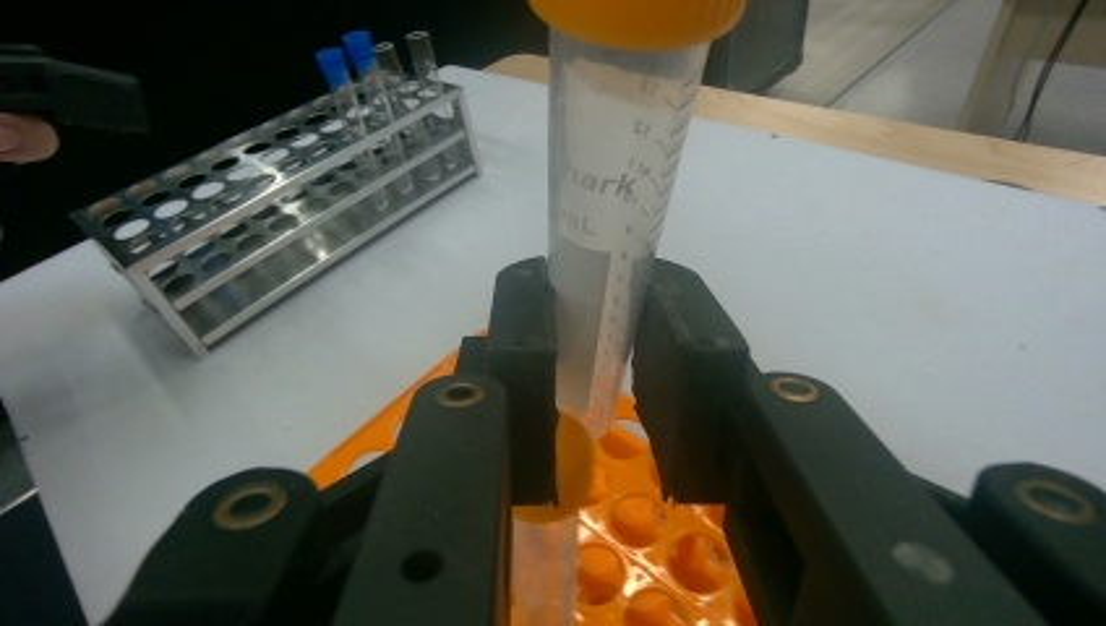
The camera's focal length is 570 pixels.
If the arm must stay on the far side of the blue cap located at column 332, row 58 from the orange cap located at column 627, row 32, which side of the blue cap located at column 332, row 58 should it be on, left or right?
Left
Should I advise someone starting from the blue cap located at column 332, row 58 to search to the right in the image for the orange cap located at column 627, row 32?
Yes
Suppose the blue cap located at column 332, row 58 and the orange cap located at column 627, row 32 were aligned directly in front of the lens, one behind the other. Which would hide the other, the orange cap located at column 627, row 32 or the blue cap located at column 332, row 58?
The orange cap
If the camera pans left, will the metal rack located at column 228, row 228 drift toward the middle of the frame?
Yes
